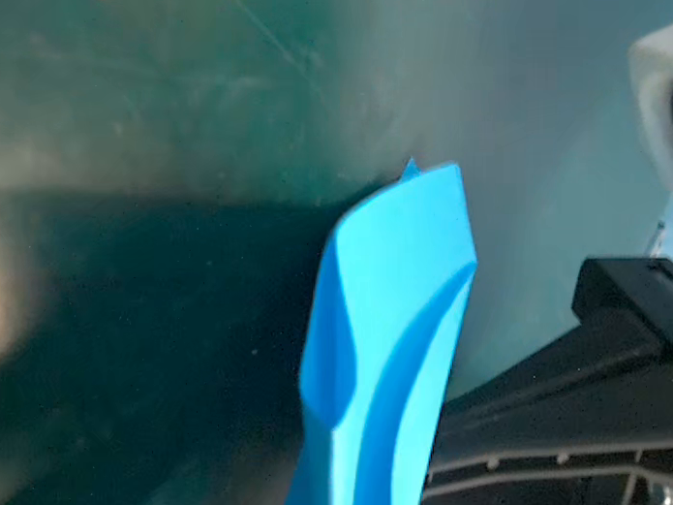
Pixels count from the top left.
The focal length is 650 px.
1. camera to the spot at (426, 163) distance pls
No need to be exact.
147 millimetres
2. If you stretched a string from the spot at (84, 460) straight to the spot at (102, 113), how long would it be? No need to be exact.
43 millimetres
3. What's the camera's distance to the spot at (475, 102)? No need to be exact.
161 millimetres
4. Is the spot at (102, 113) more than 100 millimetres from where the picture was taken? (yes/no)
no
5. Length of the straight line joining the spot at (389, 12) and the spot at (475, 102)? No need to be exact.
54 millimetres
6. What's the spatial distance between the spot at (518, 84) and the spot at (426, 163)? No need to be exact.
54 millimetres
